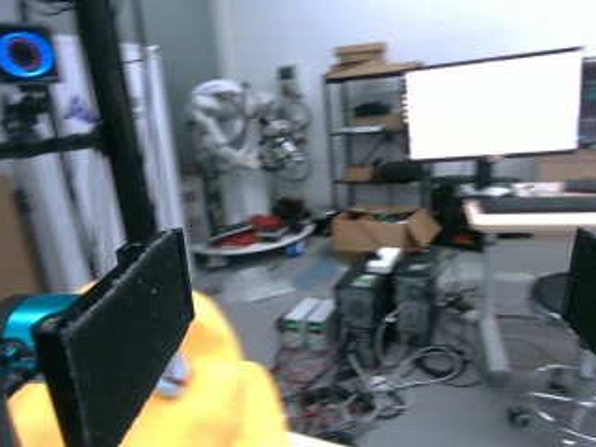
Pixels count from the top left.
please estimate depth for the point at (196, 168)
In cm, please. 304.8
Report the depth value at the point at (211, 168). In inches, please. 117.5
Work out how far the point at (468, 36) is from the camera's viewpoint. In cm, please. 257.6
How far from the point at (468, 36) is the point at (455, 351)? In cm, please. 205.8
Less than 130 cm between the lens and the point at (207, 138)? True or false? False
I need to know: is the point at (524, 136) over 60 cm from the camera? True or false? True
